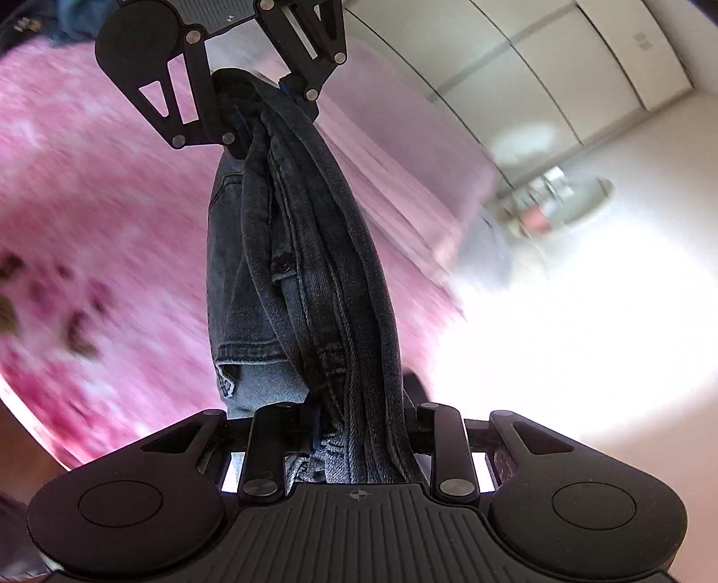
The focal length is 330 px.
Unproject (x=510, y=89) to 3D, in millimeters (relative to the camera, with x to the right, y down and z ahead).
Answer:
(975, -1327, 1533)

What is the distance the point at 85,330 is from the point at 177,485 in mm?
423

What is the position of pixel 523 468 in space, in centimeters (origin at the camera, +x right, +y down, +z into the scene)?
(3.6, 3.4, 5.7)

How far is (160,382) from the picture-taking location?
39.0cm

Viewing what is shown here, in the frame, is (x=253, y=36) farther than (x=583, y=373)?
No

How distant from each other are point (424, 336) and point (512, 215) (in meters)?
1.379

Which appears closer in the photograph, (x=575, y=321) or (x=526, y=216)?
(x=575, y=321)

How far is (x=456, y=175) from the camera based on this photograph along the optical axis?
813 millimetres

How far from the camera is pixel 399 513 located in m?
0.049

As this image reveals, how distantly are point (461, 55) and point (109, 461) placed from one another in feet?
7.313

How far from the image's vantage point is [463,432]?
0.078 meters

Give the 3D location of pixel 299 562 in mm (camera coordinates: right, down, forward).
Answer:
(-7, 36, 37)

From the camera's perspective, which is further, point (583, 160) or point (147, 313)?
point (583, 160)

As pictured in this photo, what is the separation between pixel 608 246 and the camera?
3.686 feet

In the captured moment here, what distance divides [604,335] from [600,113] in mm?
1529

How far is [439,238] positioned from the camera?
818mm

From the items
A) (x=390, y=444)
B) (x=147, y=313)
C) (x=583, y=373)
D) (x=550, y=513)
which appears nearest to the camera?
(x=550, y=513)

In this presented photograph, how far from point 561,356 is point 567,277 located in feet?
1.379

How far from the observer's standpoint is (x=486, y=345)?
1050mm

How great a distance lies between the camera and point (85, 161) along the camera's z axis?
0.402 meters

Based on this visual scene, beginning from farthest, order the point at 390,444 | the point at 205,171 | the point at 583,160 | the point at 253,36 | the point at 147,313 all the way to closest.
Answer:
the point at 583,160, the point at 253,36, the point at 205,171, the point at 147,313, the point at 390,444

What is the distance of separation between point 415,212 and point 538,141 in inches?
63.35

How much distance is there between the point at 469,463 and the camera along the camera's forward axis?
6.3 centimetres
